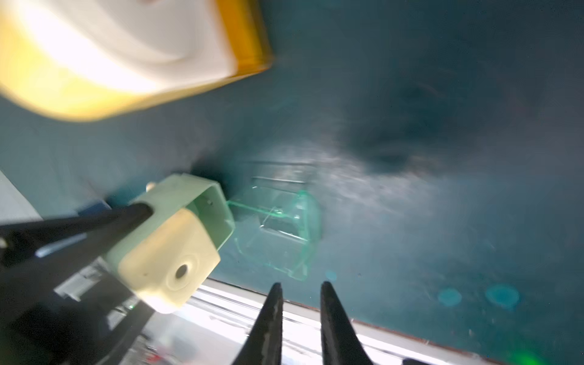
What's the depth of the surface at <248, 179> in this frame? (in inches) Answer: Estimated at 6.6 in.
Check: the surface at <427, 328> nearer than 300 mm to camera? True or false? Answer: True.
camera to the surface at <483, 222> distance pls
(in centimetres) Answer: Depth: 11.2 cm.
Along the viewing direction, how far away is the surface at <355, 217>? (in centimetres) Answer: It's roughly 14.3 cm from the lens.
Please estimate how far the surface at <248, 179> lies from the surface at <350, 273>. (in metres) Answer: I get 0.110 m.
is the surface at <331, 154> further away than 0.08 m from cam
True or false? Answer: True.
